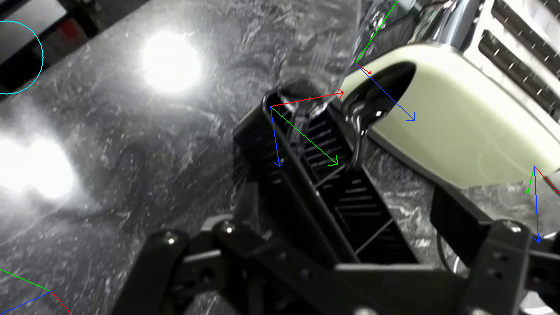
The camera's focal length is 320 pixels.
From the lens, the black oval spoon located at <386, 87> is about 0.280 meters away.
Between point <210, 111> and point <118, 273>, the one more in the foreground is point <118, 273>.
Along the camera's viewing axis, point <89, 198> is 0.319 meters out.
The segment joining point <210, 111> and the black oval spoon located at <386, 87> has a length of 0.198 meters.
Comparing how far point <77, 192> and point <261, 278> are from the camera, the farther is point <77, 192>.
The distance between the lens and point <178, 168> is 0.355 meters.
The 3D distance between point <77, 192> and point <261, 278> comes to 0.294 meters.
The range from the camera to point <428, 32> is 0.325 meters.
